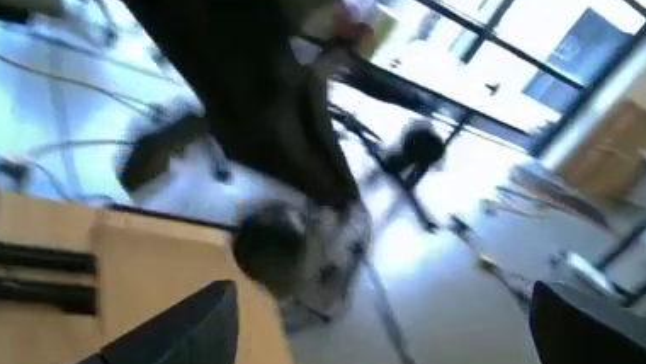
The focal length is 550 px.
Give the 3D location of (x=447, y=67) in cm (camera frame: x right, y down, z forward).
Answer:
(72.9, -66.5, 320.3)

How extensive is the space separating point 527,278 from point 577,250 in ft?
3.444

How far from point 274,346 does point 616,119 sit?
5656mm

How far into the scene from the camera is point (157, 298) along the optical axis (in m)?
0.563

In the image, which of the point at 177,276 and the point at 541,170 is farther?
the point at 541,170

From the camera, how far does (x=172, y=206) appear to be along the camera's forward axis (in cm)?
232.0

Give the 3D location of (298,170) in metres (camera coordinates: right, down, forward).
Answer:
(-0.014, -0.006, 0.314)

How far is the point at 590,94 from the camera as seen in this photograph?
17.941ft

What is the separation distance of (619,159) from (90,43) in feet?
16.759

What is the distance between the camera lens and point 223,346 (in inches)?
3.70

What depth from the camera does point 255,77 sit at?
11.86 inches

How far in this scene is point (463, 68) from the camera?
132.88 inches

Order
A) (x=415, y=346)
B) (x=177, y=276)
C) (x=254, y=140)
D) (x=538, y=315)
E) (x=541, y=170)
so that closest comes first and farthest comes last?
(x=538, y=315) < (x=254, y=140) < (x=177, y=276) < (x=415, y=346) < (x=541, y=170)

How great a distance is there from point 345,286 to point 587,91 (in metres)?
4.395

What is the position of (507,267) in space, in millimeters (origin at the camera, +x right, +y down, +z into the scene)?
(1171, 544, 3425)

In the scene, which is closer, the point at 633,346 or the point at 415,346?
the point at 633,346

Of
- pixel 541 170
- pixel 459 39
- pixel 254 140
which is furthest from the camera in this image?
pixel 541 170

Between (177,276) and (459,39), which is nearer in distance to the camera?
(177,276)

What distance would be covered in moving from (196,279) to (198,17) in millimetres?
372

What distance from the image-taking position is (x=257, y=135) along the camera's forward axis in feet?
0.978

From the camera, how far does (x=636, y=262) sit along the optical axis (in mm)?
4115

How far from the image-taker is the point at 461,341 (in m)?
2.593

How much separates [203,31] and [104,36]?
3104mm
